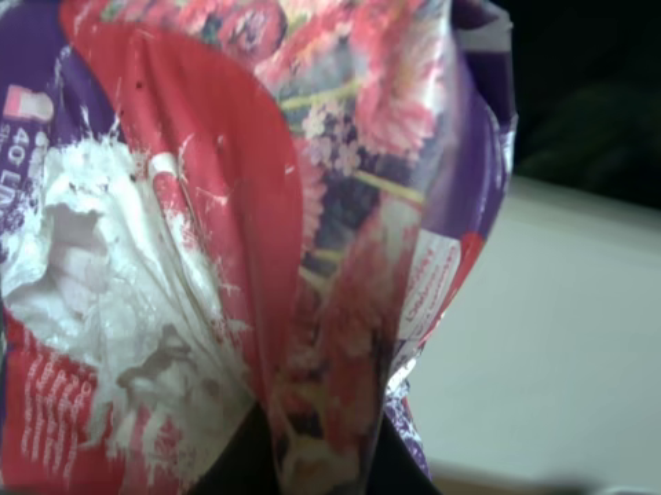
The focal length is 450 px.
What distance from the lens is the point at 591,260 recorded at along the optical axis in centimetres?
46.6

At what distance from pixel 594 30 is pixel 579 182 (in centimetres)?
14.7

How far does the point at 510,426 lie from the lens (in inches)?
22.16

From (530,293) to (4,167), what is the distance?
48.8 centimetres

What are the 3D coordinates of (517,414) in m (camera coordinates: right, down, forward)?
(0.228, 0.205, 0.553)

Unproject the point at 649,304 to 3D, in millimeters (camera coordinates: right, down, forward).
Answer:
(340, 61, 485)

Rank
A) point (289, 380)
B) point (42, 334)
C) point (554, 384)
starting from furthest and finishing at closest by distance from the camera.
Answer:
point (554, 384) → point (42, 334) → point (289, 380)

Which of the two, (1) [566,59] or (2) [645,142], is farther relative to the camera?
(2) [645,142]

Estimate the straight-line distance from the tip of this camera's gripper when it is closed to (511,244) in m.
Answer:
0.413

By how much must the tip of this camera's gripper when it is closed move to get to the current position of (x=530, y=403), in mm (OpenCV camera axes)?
(246, 155, 450)

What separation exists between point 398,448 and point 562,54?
46.3 cm

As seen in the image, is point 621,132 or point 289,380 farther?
point 621,132

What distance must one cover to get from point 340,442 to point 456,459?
0.604m

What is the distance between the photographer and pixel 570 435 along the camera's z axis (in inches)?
22.29

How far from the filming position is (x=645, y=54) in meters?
0.420

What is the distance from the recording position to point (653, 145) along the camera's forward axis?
45.8 centimetres

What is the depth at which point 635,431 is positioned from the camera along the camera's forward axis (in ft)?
1.835

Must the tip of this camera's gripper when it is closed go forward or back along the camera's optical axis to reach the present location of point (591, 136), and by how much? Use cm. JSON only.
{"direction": "forward", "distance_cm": 36.1}

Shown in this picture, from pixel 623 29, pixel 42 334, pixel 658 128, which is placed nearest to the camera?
pixel 42 334

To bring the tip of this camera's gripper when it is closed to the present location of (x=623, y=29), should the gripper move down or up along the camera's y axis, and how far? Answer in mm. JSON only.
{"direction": "up", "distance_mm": 232}

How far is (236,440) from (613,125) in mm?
507

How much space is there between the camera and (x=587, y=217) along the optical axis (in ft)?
1.530

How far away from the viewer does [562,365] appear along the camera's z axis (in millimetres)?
520

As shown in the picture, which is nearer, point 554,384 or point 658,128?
point 658,128

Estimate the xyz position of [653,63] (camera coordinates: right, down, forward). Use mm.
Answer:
(300, -171, 423)

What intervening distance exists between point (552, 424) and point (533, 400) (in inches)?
1.91

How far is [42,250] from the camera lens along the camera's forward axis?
89mm
